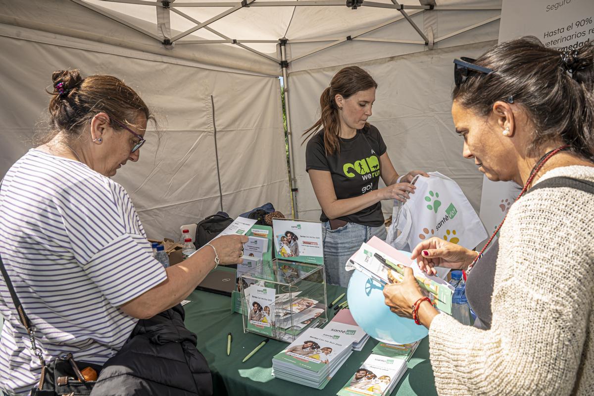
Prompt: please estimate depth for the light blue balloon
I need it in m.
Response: 0.980m

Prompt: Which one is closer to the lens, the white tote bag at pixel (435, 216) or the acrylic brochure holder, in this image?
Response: the acrylic brochure holder

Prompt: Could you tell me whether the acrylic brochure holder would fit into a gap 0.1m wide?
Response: no

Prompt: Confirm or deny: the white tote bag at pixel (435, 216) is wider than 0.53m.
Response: no

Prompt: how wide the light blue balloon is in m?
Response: 0.209m

